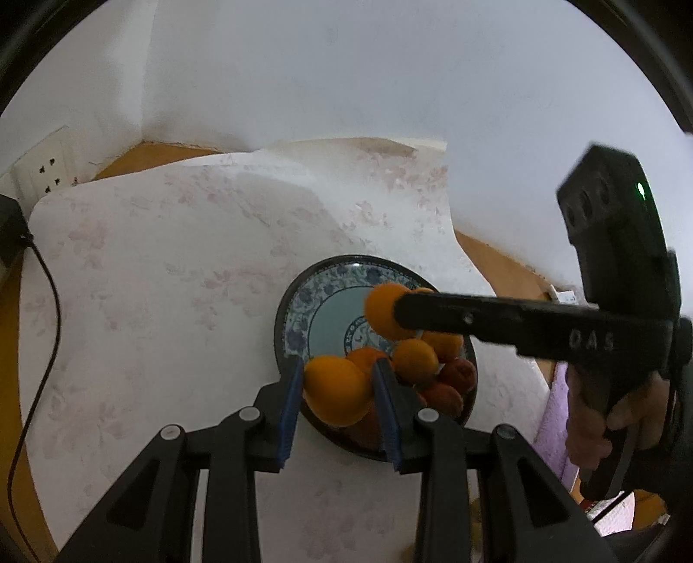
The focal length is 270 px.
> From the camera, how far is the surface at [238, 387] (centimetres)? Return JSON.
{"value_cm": 15.9}
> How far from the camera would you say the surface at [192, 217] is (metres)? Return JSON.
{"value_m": 0.218}
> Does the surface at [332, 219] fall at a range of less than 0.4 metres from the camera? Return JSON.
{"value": true}
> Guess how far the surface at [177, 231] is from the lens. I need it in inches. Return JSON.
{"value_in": 8.1}
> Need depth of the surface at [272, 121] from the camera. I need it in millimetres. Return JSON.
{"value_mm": 292}
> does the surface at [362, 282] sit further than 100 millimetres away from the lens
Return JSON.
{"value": true}
